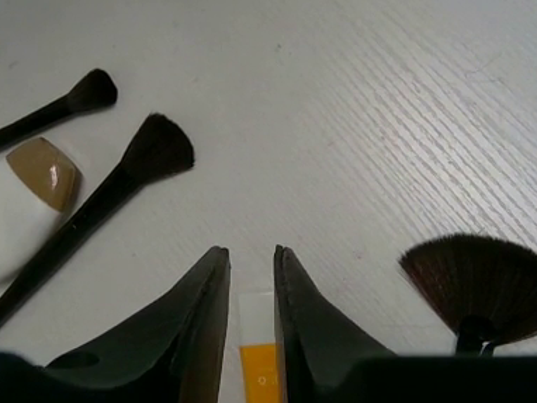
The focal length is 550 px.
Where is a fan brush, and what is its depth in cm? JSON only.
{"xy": [496, 292], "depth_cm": 25.4}
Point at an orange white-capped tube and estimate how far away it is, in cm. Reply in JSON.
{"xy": [256, 306], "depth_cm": 28.2}
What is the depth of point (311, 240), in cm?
29.7
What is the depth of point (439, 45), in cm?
29.3
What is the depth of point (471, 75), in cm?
28.6
